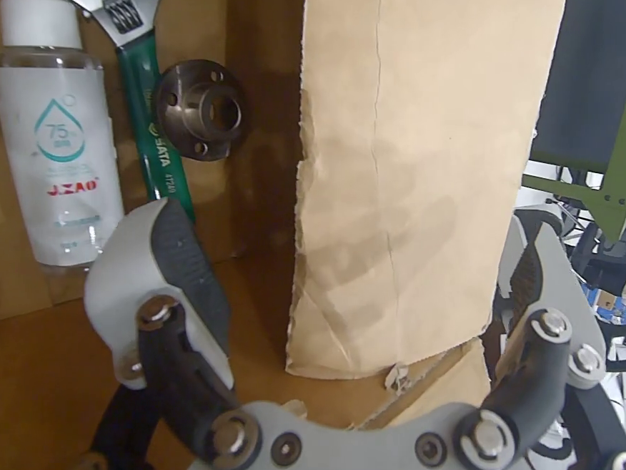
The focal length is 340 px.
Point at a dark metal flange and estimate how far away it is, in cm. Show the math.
Pixel: (201, 109)
Edges: (199, 59), (199, 160)
Apparent size = 160 - 59 = 101 px
True size: about 5.5 cm
Distance from the camera = focal length * true size / apparent size = 340 * 5.5 / 101 = 18.5 cm
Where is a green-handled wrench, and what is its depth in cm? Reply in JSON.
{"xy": [131, 64], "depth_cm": 16.5}
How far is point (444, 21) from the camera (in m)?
0.125
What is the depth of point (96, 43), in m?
0.155
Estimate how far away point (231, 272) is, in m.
0.228
